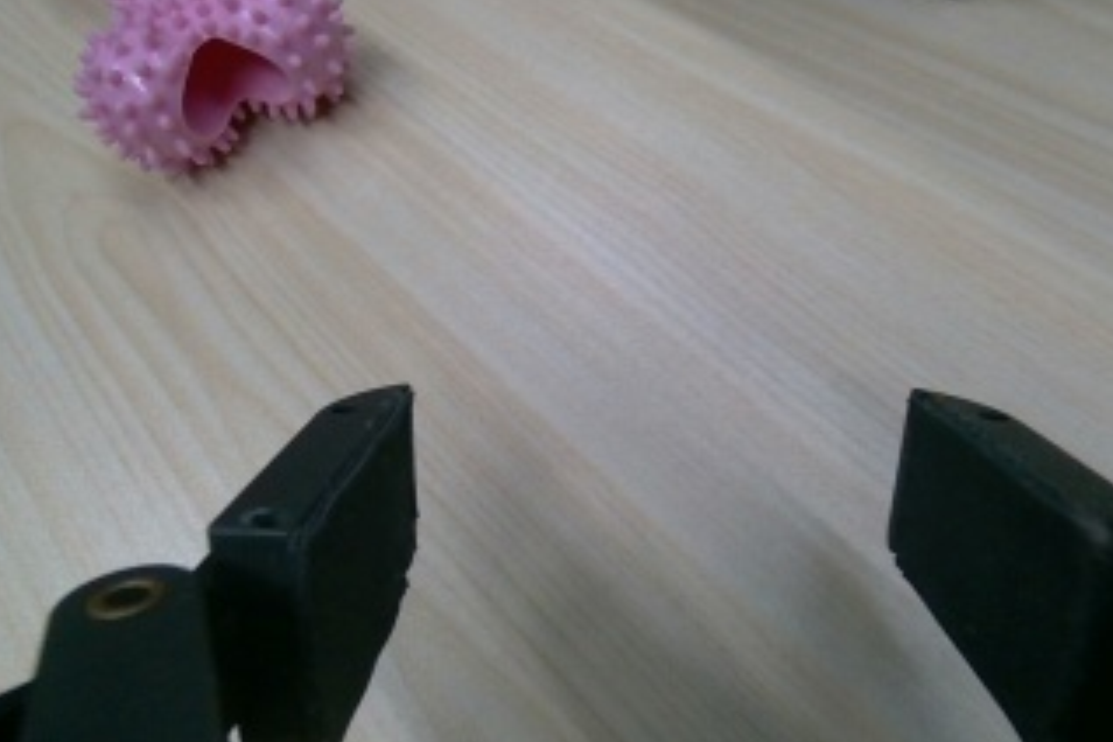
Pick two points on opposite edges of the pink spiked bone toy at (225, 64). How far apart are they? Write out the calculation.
True size: about 5.1 cm
Edge pixels: (82, 64), (344, 64)
Size in the image = 344 - 82 = 262 px
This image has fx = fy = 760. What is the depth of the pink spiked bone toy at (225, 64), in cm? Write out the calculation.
Depth = focal length * true size / size in the image = 760 * 5.1 / 262 = 14.8 cm
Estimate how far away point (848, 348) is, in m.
0.133
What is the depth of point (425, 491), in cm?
13.1
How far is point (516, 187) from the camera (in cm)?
15.9
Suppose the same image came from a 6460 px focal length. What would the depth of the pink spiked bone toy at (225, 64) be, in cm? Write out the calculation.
Depth = focal length * true size / size in the image = 6460 * 5.1 / 262 = 125.7 cm
